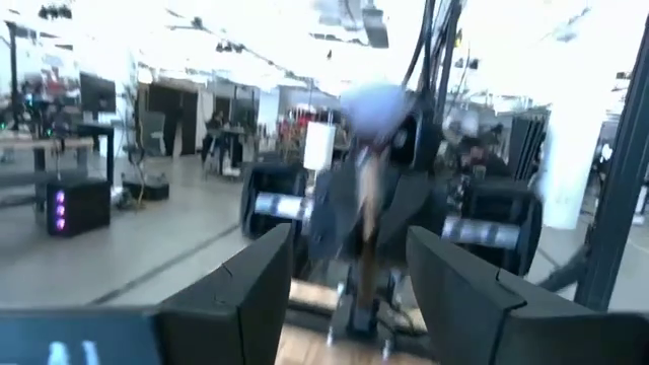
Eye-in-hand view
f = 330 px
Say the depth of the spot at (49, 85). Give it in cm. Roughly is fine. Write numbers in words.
Three hundred twenty-three centimetres
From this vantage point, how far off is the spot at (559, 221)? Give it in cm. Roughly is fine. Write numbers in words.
Four hundred forty-seven centimetres
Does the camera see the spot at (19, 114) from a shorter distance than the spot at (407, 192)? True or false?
False
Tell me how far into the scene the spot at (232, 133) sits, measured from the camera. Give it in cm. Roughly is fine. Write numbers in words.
Five hundred twenty-four centimetres
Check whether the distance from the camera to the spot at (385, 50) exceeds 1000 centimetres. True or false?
False
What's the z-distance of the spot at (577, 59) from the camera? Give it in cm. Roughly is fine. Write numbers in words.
Four hundred fourteen centimetres
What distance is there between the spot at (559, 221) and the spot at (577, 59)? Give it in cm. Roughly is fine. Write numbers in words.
Two hundred thirteen centimetres
